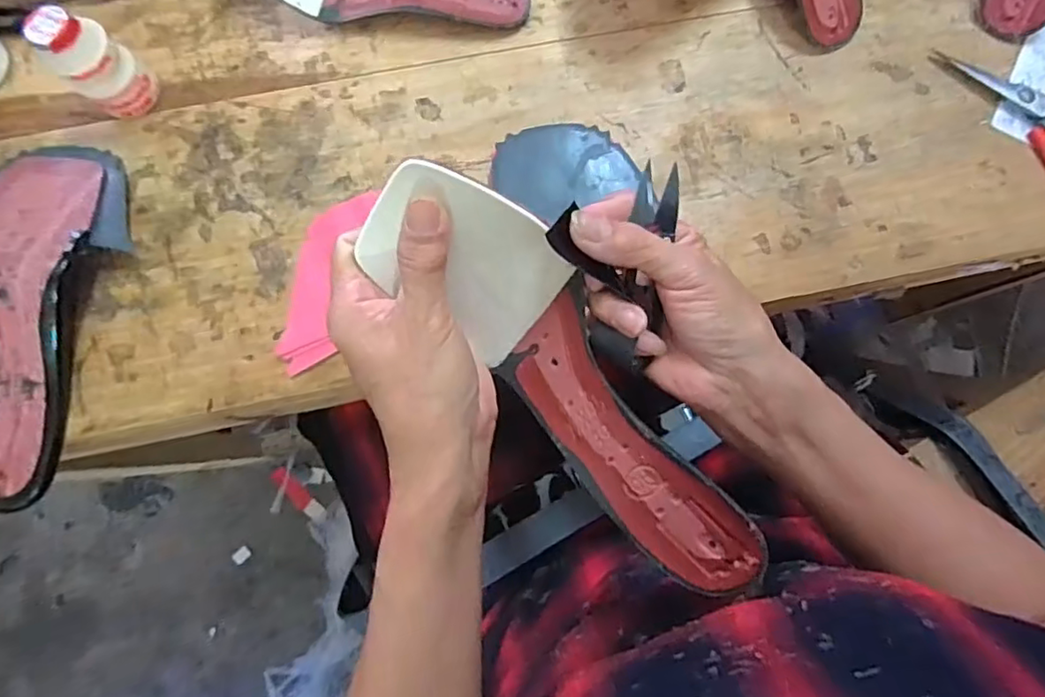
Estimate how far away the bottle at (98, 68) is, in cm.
44.0
